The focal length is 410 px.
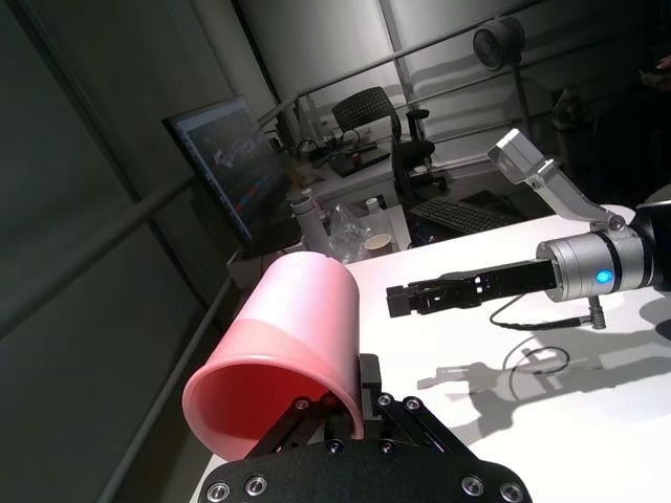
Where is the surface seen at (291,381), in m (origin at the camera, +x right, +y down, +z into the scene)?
(-0.020, 0.064, 0.201)

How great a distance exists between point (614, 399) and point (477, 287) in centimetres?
18.2

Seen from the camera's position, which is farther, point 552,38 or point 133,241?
point 552,38

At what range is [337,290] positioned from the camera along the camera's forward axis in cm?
19.2

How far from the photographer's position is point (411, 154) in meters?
2.78

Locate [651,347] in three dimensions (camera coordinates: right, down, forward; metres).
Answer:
(0.329, 0.099, 0.419)

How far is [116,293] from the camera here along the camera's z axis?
1.12 metres

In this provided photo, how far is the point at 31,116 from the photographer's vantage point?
1029 mm

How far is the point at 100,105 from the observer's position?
1295 millimetres

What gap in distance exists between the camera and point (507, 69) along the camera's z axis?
3141mm

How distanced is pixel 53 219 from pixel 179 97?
3.358 ft

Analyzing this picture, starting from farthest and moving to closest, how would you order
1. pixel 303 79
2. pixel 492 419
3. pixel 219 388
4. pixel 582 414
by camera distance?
pixel 303 79 > pixel 492 419 > pixel 582 414 > pixel 219 388

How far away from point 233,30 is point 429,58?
59.06 inches

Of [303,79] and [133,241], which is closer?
[133,241]

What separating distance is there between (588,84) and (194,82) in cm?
284.9

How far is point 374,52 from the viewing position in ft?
10.55

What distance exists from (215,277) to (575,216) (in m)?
1.46

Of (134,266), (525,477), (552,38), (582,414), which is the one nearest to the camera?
(525,477)

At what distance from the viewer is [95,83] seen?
4.270 feet

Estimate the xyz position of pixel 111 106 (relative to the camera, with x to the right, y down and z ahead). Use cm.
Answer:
(-72.8, -47.8, 134.5)

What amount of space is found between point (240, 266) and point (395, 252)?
498mm

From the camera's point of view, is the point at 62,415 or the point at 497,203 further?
the point at 497,203

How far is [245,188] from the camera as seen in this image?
1177 mm
